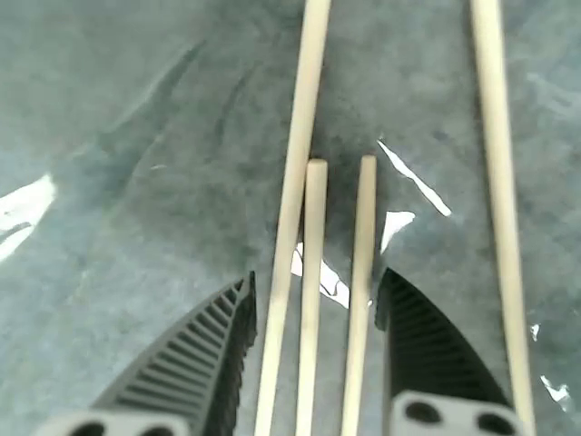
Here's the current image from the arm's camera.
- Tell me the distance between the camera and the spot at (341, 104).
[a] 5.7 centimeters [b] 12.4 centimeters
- b
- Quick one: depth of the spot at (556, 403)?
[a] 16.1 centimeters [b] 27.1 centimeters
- a
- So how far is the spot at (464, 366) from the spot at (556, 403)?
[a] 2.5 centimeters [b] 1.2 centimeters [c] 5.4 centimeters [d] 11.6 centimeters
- d
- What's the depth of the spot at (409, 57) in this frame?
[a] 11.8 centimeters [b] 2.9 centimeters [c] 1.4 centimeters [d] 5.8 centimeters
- a
